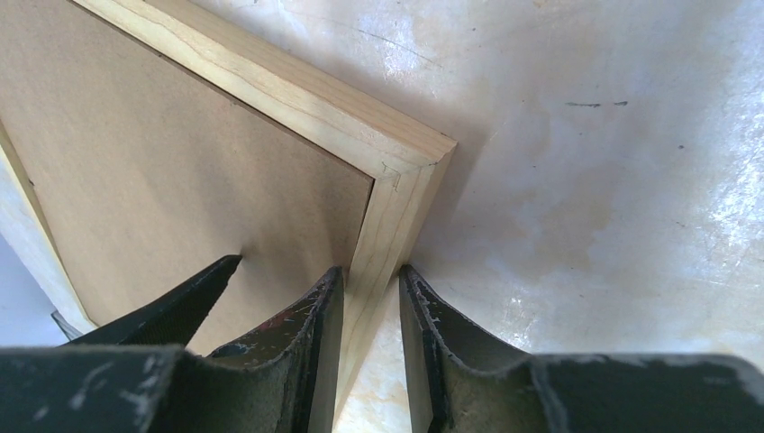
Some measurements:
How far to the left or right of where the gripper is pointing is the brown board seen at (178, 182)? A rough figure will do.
Left by 0.10m
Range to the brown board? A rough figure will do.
0.20m
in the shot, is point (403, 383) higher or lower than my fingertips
Lower
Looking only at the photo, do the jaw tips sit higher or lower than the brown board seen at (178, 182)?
Lower
